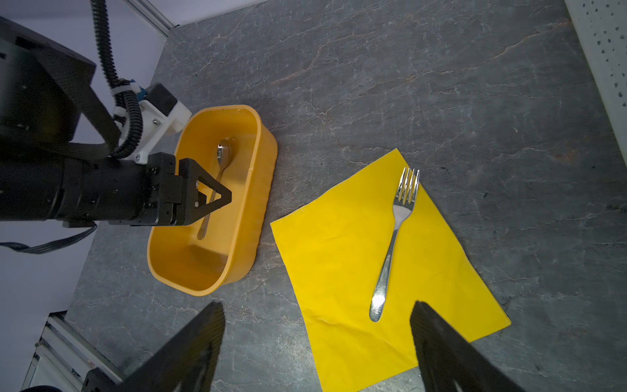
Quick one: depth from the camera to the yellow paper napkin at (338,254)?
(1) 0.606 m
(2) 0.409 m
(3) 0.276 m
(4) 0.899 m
3

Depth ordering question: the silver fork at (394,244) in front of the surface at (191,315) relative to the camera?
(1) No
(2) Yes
2

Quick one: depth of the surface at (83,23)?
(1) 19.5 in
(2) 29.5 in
1

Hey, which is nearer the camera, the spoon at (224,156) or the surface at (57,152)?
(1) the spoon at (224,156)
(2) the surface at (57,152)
2

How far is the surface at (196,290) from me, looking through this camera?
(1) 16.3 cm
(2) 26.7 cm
2

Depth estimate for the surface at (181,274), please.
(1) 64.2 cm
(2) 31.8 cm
2

